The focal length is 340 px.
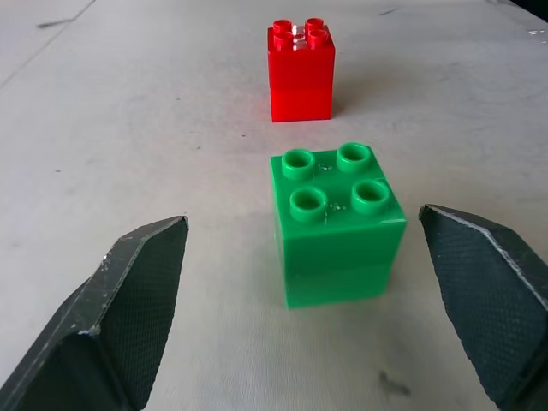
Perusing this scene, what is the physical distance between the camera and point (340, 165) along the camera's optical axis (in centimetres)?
9.8

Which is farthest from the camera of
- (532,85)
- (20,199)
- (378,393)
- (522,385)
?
(532,85)

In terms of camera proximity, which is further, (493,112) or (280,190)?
(493,112)

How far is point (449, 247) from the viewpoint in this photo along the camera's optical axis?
0.289 ft

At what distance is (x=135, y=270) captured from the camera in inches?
2.69

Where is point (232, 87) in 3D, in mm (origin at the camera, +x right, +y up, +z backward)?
(-26, 75, -212)

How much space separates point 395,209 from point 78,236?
0.123 metres

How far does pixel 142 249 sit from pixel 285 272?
0.041m

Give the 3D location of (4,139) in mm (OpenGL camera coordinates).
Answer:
(-153, 38, -190)

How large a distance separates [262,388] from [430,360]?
4.8 centimetres

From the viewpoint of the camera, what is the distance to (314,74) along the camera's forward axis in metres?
0.163

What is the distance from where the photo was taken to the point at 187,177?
158 millimetres

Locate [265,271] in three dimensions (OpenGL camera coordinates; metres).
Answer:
(-0.003, -0.023, -0.120)

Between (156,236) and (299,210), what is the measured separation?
0.035m

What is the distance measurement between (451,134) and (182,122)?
0.142m

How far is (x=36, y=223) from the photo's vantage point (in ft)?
0.472

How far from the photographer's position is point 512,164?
15.0cm

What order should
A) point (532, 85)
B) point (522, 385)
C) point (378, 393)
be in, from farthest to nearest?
point (532, 85) → point (378, 393) → point (522, 385)

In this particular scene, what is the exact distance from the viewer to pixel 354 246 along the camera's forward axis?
90mm

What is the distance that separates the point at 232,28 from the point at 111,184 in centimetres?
18.5

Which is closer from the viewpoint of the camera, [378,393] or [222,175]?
[378,393]

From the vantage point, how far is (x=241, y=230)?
0.134m
